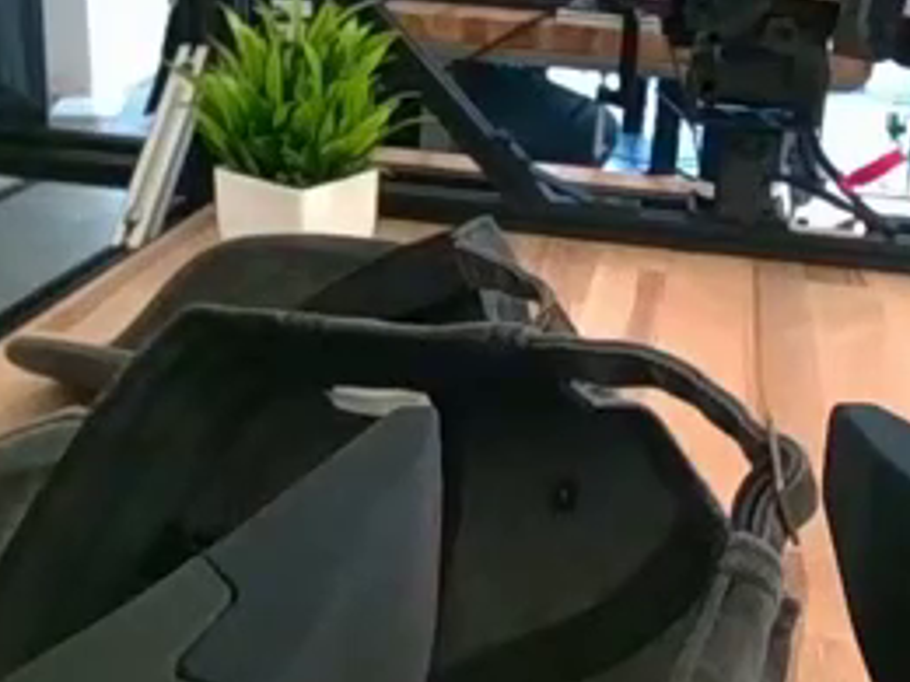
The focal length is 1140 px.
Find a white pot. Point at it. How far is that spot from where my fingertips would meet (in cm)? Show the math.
Where the fingertips would meet: at (663, 476), depth ≈ 10.9 cm
White pot: at (264, 208), depth ≈ 62.3 cm
Forward = object depth − fingertip depth = 62.3 − 10.9 = 51.4 cm
Right of the fingertips ≈ -16.9 cm
Down from the fingertips ≈ -5.9 cm
Total distance = √(forward² + right² + down²) = √(51.4² + (-16.9)² + (-5.9)²) = 54.4 cm
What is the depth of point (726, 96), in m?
0.728
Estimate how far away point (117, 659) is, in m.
0.063
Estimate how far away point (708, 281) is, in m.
0.720
